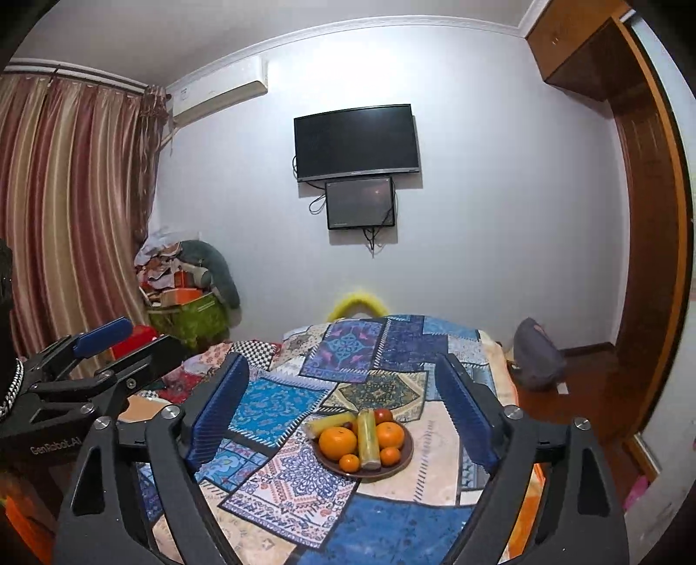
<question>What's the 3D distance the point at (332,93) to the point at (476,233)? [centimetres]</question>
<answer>Approximately 128.3 centimetres.</answer>
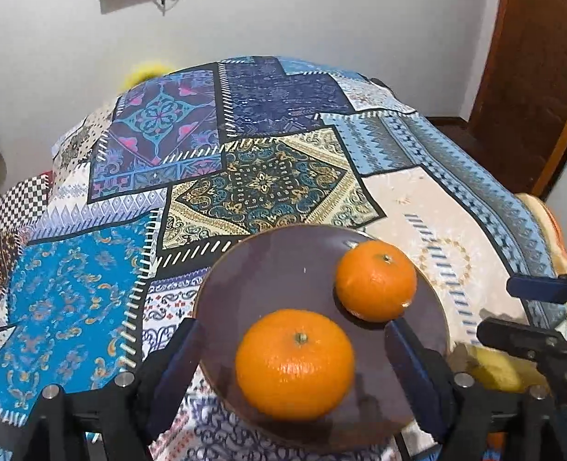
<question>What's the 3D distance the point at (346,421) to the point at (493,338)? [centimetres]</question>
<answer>Approximately 10.3 centimetres.</answer>
